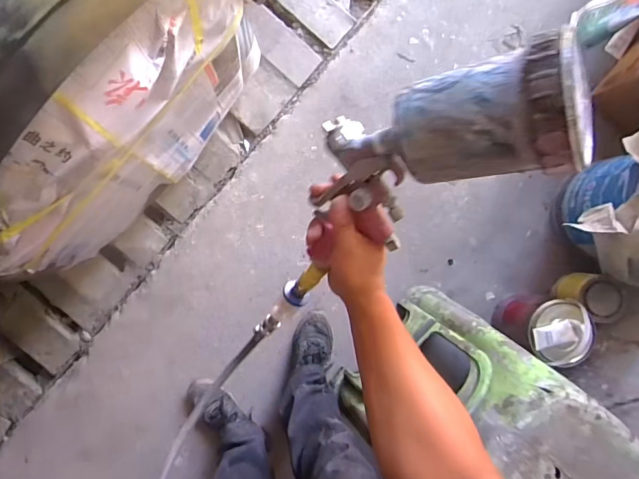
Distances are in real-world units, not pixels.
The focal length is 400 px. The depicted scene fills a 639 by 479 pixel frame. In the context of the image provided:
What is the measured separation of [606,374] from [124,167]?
111.1cm

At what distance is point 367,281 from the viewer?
42.8 centimetres

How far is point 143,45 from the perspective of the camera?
1.458 feet

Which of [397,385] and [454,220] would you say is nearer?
[397,385]

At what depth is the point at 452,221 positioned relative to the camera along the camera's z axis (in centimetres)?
110.0

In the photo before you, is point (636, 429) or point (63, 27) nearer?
point (63, 27)

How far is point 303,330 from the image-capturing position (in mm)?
1015

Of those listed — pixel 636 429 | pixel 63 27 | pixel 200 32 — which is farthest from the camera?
pixel 636 429

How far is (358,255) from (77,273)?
870 mm

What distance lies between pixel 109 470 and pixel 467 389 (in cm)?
88.3

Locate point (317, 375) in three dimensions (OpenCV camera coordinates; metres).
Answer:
(-0.008, 0.326, 0.968)

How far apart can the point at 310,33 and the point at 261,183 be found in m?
0.407

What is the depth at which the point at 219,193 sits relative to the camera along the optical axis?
1.003 meters

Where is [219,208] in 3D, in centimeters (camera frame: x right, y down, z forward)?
(-25.4, -7.8, 99.7)

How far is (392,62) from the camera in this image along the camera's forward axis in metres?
1.053

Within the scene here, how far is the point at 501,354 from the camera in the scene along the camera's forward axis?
711 millimetres

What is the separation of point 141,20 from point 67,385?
92.6cm

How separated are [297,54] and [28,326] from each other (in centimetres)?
98.8

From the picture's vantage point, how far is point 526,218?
1154 millimetres

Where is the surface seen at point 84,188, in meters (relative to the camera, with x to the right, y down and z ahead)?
(-0.339, -0.073, 0.552)

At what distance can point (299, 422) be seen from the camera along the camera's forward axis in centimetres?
84.1

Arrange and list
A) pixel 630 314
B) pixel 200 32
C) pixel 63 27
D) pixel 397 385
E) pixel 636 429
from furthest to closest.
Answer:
pixel 630 314 > pixel 636 429 > pixel 200 32 > pixel 397 385 > pixel 63 27

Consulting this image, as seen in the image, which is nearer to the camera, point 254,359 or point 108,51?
point 108,51
